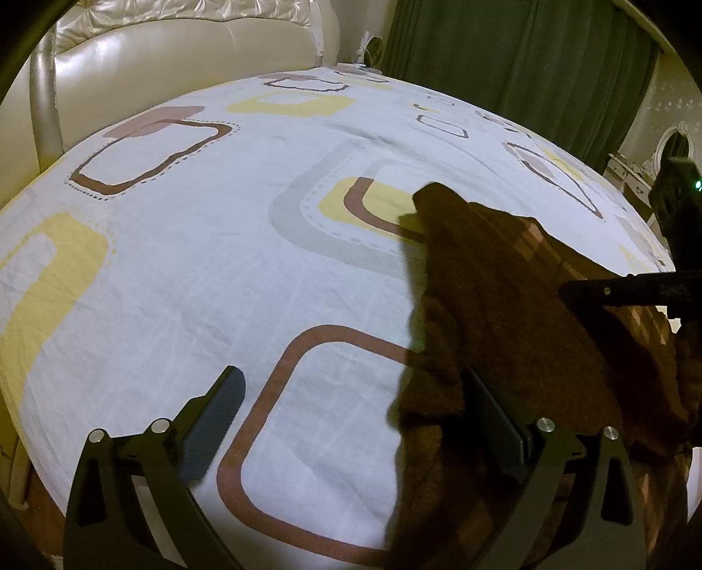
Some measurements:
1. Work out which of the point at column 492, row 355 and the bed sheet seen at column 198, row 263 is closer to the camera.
The point at column 492, row 355.
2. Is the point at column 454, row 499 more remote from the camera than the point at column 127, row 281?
No.
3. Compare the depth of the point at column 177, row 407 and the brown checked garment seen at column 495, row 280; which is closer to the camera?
The point at column 177, row 407.
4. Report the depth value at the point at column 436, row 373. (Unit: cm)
About 10.5 centimetres.
